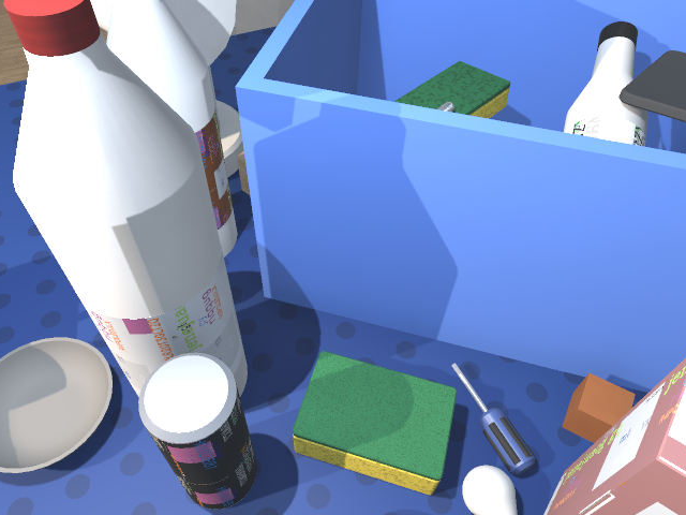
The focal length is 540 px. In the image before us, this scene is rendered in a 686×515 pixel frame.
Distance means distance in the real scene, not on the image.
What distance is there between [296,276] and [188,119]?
0.499 feet

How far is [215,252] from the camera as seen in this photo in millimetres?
313

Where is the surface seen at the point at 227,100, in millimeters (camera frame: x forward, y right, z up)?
(685, -147, 199)

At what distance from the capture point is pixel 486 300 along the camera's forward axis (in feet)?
1.36

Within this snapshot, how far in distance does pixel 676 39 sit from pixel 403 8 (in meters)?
0.26

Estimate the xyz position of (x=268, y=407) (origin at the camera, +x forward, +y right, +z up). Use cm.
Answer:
(42.9, -5.9, -11.9)

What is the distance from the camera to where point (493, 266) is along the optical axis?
38.5 centimetres

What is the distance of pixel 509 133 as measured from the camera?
30.5cm

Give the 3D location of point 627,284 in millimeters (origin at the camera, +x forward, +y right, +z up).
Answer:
(364, 188, -18)

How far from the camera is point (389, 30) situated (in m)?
0.58

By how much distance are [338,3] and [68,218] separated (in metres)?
0.33

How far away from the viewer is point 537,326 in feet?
1.39

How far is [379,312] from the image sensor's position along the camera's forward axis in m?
0.47

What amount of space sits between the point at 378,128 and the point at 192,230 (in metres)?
0.12

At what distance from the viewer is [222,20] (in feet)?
1.59

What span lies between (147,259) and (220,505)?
0.20m

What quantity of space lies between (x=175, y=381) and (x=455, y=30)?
0.45 meters

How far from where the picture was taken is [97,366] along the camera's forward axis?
16.86 inches
